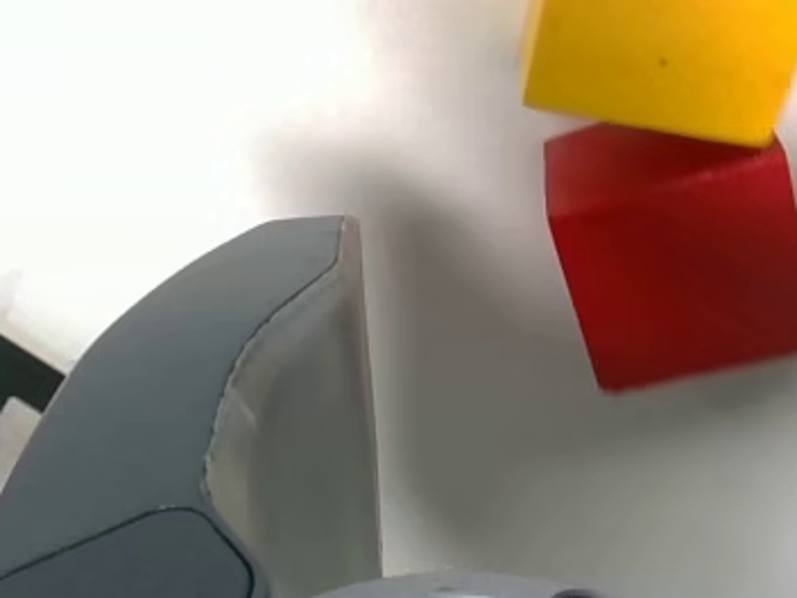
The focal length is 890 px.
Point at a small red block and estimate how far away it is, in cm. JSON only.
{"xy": [675, 232], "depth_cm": 15.5}
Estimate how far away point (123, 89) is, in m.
0.20
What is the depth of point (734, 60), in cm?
13.5
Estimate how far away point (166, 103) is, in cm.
19.8
